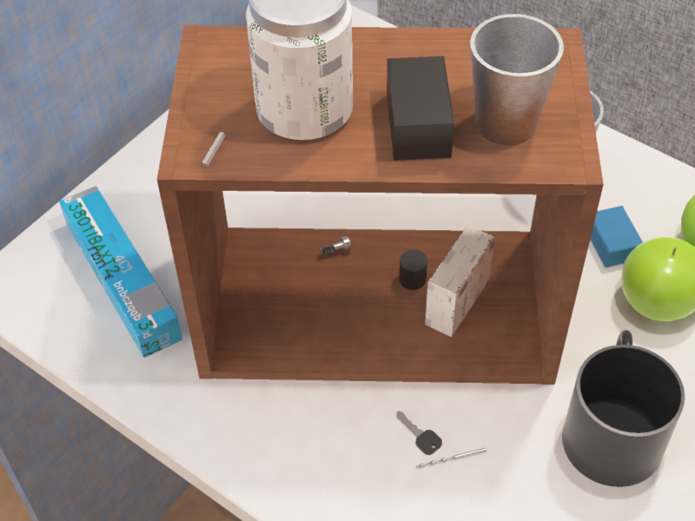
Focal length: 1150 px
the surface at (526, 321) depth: 1109 millimeters
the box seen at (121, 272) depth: 1118 millimeters
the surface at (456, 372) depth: 1074 millimeters
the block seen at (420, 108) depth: 854 millimeters
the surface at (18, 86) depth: 1136 millimeters
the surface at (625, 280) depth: 1099 millimeters
